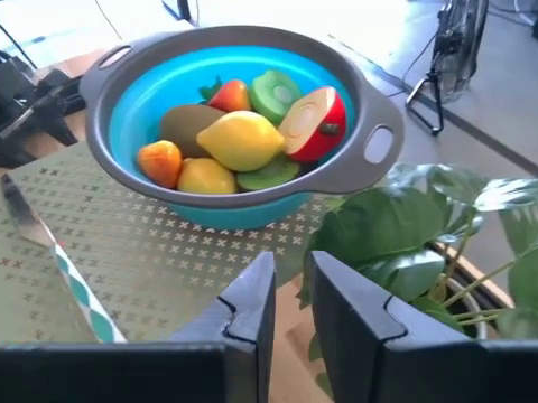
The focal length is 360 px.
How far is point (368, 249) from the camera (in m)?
0.21
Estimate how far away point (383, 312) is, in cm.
6.7
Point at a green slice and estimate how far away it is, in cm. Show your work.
Location: (279, 172)
Edge pixels: (241, 186), (296, 163)
Span in pixels = √((296 - 241)² + (186 - 163)²) = 60 px
Actual span ≈ 4.3 cm
Distance = focal length · actual span / span in pixels = 360 · 4.3 / 60 = 25.8 cm
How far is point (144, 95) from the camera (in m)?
0.30
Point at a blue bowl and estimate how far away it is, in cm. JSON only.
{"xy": [127, 108], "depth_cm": 28.5}
